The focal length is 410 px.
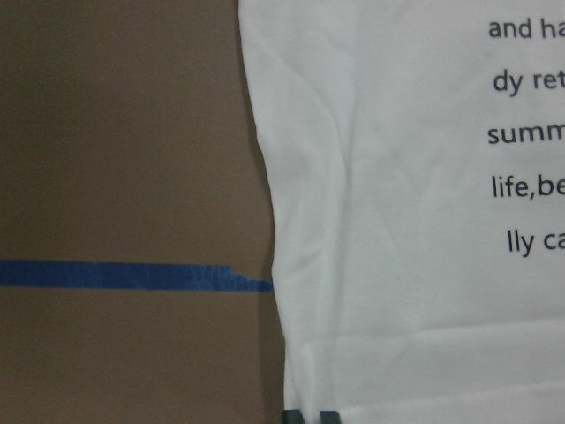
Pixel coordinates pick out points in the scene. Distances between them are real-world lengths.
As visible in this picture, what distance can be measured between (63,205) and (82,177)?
12 millimetres

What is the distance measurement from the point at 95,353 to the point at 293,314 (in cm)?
7.5

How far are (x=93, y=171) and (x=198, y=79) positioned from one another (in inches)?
2.11

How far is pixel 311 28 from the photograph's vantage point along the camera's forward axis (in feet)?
0.54

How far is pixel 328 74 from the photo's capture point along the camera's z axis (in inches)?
6.39

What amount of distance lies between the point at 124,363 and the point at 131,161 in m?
0.08

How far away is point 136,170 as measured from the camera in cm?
15.8

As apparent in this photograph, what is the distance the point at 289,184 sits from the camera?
0.16 metres

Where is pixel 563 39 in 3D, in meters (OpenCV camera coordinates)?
(0.118, -0.074, 0.171)

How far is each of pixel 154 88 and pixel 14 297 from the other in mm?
94

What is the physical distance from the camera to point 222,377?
0.511 feet

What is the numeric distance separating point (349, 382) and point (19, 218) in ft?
0.46

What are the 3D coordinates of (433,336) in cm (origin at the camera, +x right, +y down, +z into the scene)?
(6.0, 4.8, 16.3)

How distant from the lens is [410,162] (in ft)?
0.54

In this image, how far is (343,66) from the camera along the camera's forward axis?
0.537 feet

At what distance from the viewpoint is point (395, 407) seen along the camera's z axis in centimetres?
16.1

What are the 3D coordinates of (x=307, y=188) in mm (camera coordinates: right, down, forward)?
(10, -10, 159)

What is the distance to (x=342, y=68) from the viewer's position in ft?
0.54
